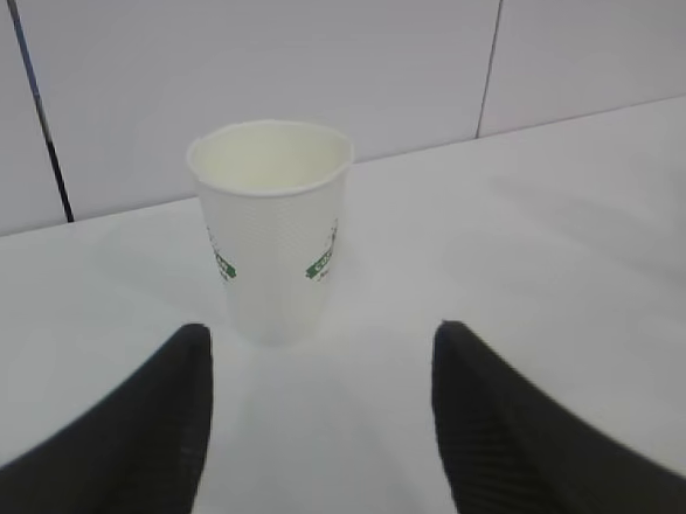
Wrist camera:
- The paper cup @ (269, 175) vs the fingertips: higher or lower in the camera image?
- higher
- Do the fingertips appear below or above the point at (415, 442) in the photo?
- above
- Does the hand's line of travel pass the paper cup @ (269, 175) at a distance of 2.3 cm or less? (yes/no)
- no
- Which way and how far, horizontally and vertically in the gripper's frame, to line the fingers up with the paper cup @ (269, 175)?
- left: 3.5 cm and down: 3.4 cm
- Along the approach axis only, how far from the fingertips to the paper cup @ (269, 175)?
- about 26.0 cm
